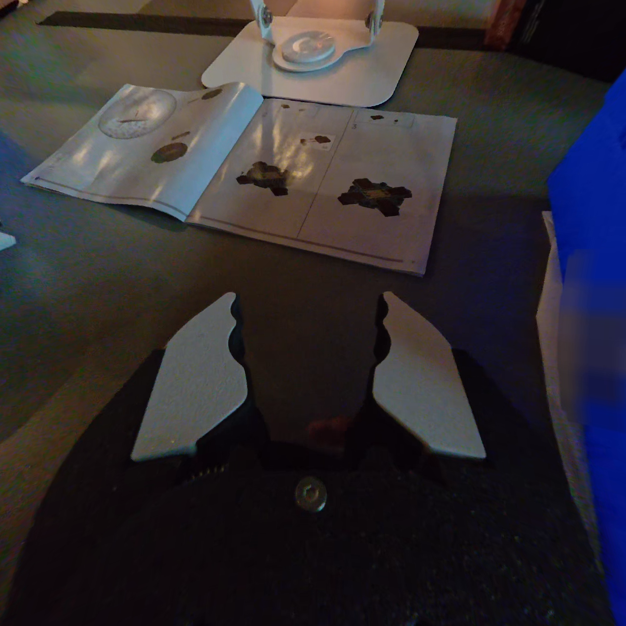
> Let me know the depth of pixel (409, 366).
about 8.3cm
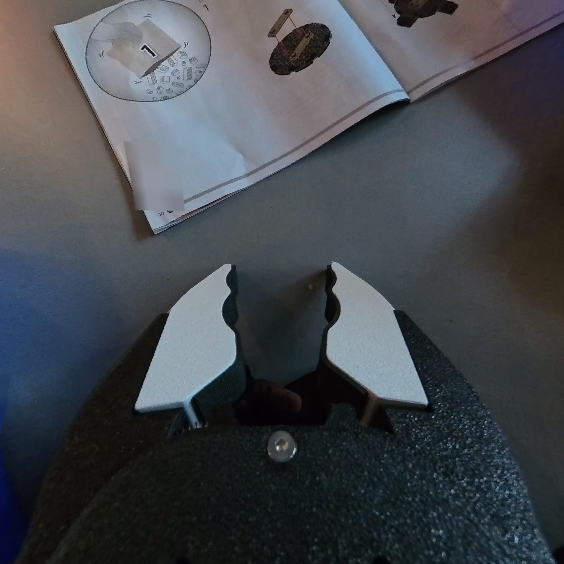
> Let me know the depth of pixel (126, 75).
about 16.4cm
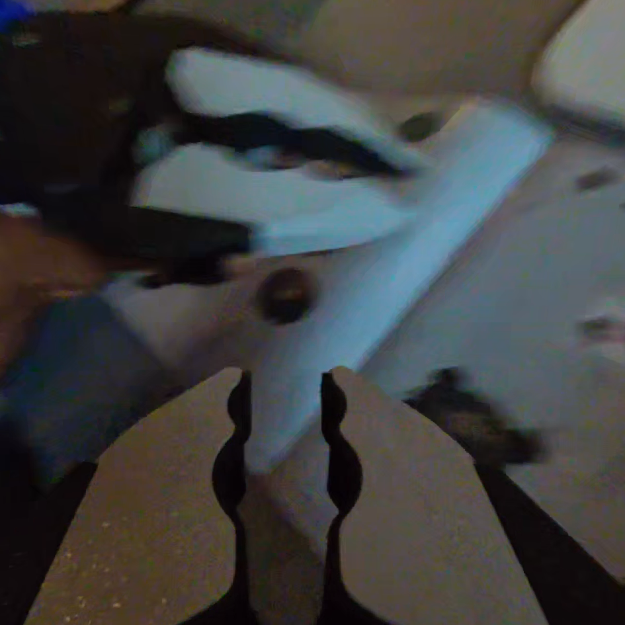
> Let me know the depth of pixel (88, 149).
about 18.0cm
